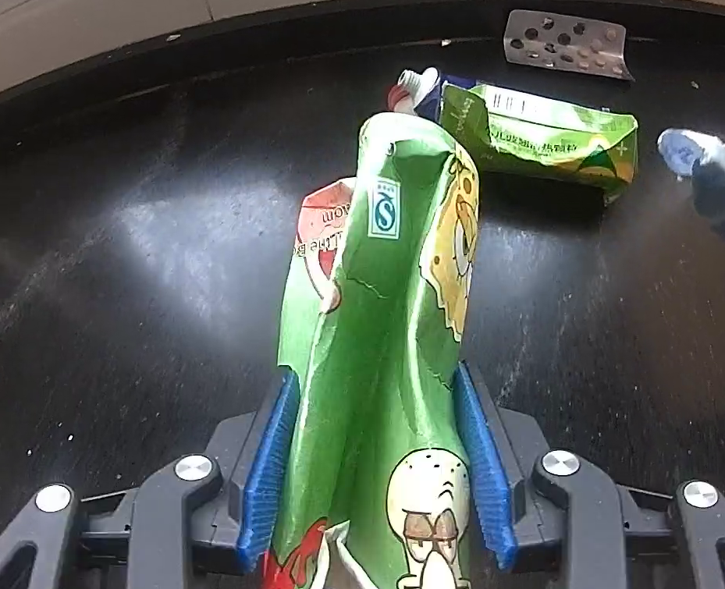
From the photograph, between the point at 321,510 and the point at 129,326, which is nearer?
the point at 321,510

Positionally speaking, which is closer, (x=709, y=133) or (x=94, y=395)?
(x=94, y=395)

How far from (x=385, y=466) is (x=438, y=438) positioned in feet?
0.04

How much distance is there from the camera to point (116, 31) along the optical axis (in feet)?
0.99

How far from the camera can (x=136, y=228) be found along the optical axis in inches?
11.35

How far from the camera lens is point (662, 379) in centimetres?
22.6

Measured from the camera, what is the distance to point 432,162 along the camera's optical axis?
0.11 m

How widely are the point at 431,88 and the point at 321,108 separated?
0.09 meters

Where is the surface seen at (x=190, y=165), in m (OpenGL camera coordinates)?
(-0.118, 0.087, -0.306)

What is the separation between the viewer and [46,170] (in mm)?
320

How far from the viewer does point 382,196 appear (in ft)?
0.35

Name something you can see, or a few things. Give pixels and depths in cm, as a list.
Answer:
- black bench [19, 297]: 27.3 cm

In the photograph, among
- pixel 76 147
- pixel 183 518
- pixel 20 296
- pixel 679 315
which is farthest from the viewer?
pixel 76 147

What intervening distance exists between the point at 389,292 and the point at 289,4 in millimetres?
311

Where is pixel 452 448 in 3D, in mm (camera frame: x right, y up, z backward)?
(18, -32, -93)

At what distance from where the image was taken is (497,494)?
3.03 inches

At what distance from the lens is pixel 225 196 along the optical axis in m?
0.29

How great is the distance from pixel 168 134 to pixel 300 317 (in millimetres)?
281
